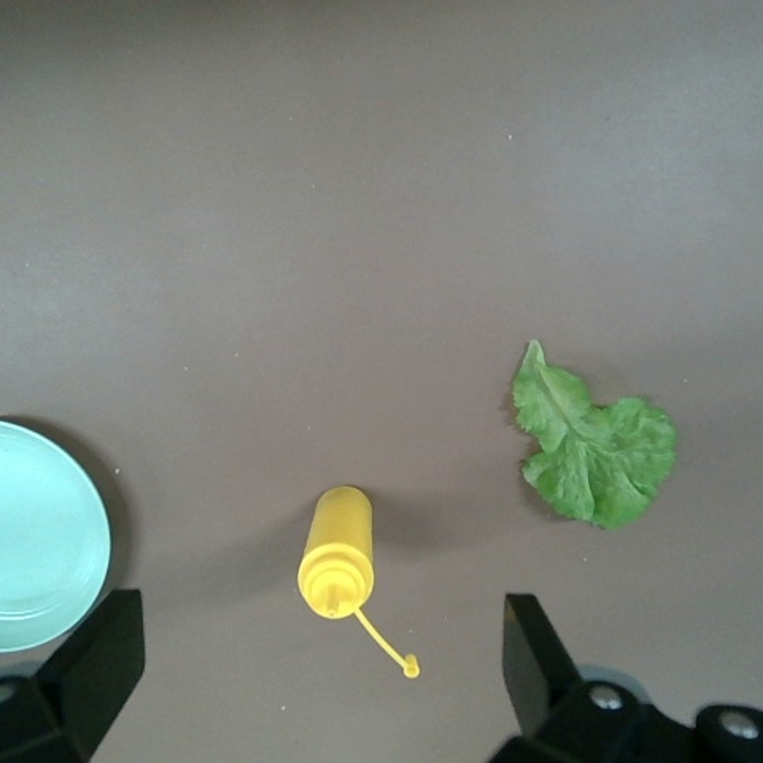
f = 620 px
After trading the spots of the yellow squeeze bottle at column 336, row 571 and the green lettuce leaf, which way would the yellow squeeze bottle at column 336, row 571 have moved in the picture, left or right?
right
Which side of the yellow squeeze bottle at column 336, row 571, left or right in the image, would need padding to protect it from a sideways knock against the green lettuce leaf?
right
